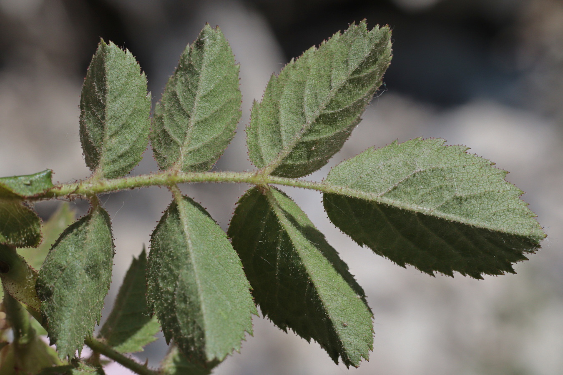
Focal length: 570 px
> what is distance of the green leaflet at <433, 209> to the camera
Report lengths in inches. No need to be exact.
2
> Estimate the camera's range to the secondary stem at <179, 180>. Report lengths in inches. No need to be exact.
2
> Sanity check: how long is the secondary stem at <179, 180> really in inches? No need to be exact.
1
